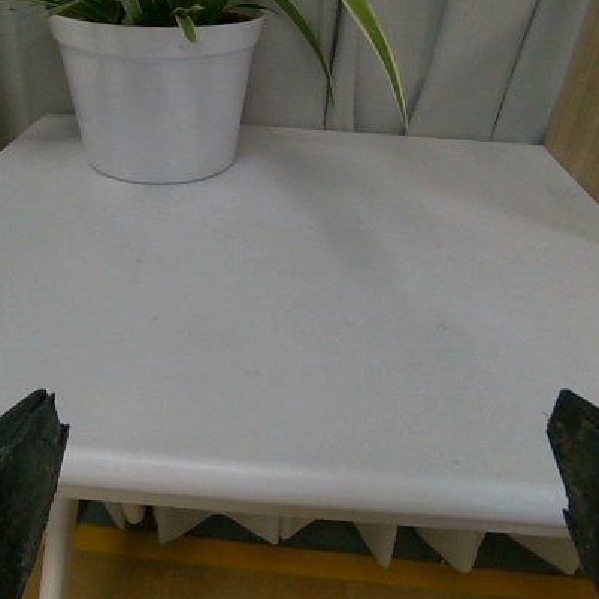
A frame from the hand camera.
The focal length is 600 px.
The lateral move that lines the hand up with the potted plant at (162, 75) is 71 mm left.
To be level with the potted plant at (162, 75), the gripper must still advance 405 mm.
